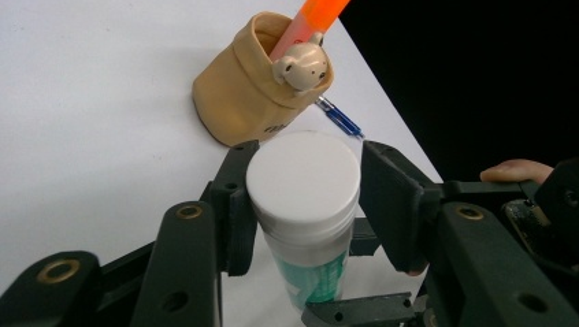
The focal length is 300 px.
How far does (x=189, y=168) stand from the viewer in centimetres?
20.0

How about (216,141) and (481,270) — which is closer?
(481,270)

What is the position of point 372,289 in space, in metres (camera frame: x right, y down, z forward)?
(0.075, 0.113, 0.265)

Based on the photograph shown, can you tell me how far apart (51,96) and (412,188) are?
0.191m

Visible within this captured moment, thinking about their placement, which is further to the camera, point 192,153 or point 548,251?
point 192,153

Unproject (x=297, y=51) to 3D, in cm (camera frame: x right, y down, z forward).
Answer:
(0.5, -6.3, 16.5)

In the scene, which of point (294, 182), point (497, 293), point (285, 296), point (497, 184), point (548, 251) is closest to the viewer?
point (497, 293)

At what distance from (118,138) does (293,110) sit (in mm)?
112

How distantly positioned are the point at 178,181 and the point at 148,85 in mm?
74

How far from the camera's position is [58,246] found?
13.6 centimetres

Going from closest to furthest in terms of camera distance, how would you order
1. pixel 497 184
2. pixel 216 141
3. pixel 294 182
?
pixel 294 182
pixel 497 184
pixel 216 141

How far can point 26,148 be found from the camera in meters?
0.145

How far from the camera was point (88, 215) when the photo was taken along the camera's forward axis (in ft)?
0.490

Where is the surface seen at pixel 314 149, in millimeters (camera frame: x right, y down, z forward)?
(8, -4, 92)

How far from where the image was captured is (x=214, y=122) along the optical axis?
0.211 metres

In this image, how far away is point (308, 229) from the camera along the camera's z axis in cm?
7.8

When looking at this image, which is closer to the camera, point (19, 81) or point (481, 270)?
point (481, 270)

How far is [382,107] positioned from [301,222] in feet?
1.398

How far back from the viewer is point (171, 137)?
0.201 meters

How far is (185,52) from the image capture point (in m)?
0.245

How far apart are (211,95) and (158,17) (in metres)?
0.098

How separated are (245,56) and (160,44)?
9.3 centimetres

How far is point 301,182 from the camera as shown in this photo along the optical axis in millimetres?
85
